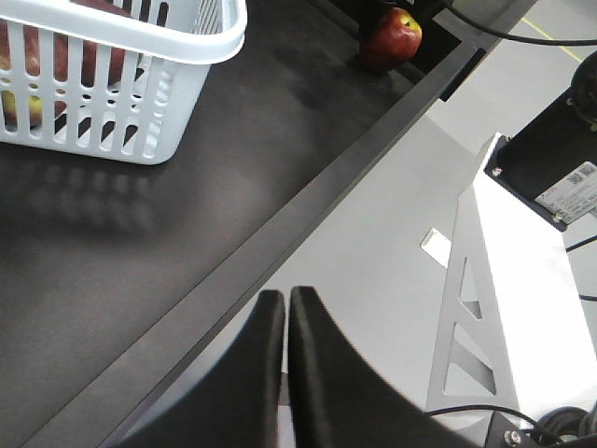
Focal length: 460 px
the apple located at <395, 41> width across: 5.8 cm
farther one between the basket located at <127, 117> and the apple located at <395, 41>: the apple
Distance (the basket located at <127, 117>, the apple located at <395, 41>): 39.4 cm
